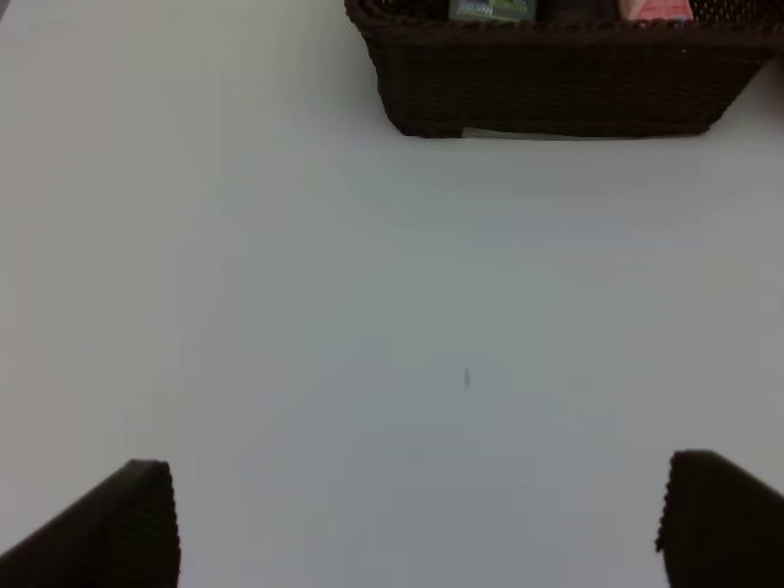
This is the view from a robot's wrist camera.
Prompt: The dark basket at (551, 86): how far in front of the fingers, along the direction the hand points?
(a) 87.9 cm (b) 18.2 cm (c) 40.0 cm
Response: (c) 40.0 cm

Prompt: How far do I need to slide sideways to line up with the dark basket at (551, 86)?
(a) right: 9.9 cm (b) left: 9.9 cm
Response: (a) right: 9.9 cm

